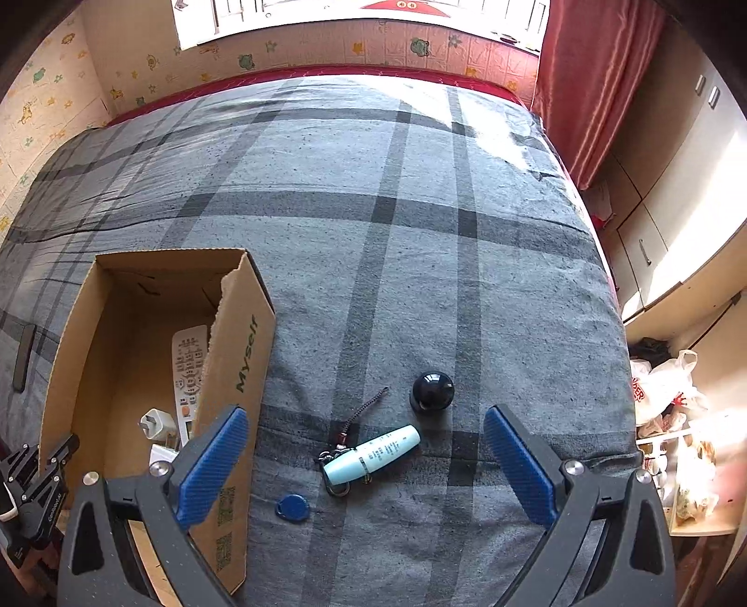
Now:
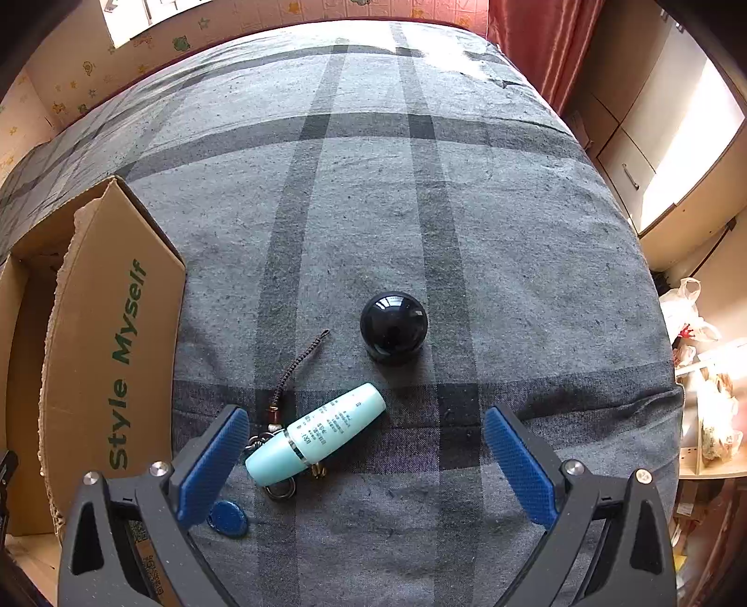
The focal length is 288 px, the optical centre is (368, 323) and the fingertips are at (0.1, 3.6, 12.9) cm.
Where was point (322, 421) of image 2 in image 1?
[381, 446]
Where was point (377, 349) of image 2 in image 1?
[420, 405]
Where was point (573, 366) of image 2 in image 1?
[546, 429]
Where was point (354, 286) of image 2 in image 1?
[407, 359]
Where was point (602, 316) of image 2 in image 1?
[576, 395]
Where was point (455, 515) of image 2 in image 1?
[453, 516]
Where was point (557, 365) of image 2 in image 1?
[534, 427]
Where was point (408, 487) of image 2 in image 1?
[426, 494]
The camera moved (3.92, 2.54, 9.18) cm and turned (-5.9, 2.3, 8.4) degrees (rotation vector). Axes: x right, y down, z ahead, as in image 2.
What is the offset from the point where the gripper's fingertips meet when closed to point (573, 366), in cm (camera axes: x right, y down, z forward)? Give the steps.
In image 1: (546, 429)
Lens distortion: too large to triangulate
Estimated depth ≈ 16.6 cm
Right of the camera ≈ 14.6 cm
Down from the camera ≈ 3.1 cm
Offset = (right, down, depth) - fingertips = (14.6, 3.1, 16.6) - (0.1, 3.6, 12.9) = (14.5, -0.5, 3.7) cm
If I closed now, would that point be between the fingertips? no
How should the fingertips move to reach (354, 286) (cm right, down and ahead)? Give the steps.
In image 1: (407, 359)
Lens distortion: small
With the camera's turn undone = (407, 359) rotated by (5.9, -2.3, -8.4) degrees = (398, 324)
Disparity in x = 398 - 354 = 44 px
Pixels from centre = 398 - 368 = 30 px
Depth = (focal length * move right - pixels from centre * move ahead) / disparity = (288 * 3.92 - 30 * 9.18) / 44 = (1128.96 - 275.4) / 44 = 853.56 / 44 = 19.4 cm
Right of the camera = (x - centre x) * depth / focal length = (354 - 368) * 19.4 / 288 = -0.9 cm
Down from the camera = (y - centre y) * depth / focal length = (286 - 323) * 19.4 / 288 = -2.5 cm
Offset = (right, down, depth) - fingertips = (-0.9, -2.5, 19.4) - (0.1, 3.6, 12.9) = (-1.0, -6.1, 6.5) cm
If I closed now, would that point be between the fingertips? no
